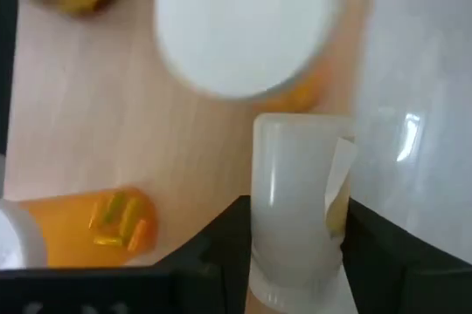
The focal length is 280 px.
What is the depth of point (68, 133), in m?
0.16
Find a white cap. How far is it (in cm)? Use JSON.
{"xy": [238, 44], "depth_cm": 6.0}
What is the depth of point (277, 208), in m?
0.08
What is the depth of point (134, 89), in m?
0.14
